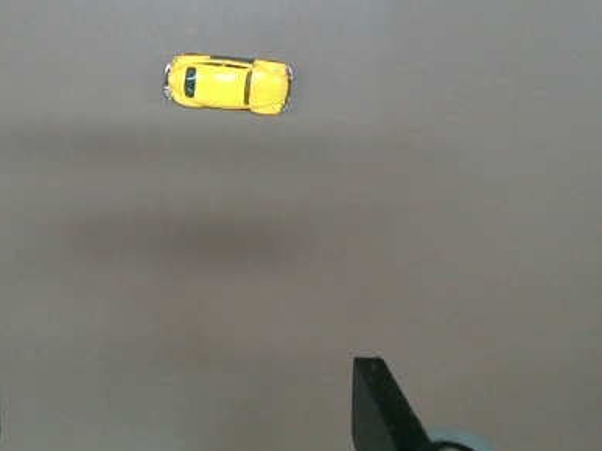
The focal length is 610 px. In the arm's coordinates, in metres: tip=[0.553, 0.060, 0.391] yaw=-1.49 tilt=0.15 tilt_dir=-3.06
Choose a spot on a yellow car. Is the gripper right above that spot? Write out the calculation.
Yellow car: at (201, 81)
Going straight down, the gripper lands at: (202, 108)
Gap right in the image: about 0.000 m
Gap up in the image: about 0.029 m
Image right, in the arm's axes = (cos(yaw), sin(yaw)) = (cos(-1.49), sin(-1.49)) = (0.081, -0.997)
Image up, in the arm's axes = (-sin(yaw), cos(yaw)) = (0.997, 0.081)
Move = gap right * image right + gap up * image up = 0.000 * (0.081, -0.997) + 0.029 * (0.997, 0.081) = (0.029, 0.002) m
New position = tip + move = (0.553, 0.060) + (0.029, 0.002) = (0.582, 0.062) m
Length of the move = sqrt(0.029^2 + 0.002^2) = 0.029 m
Lined up (within 0.02 m)? 0.029 >= 0.02, so no
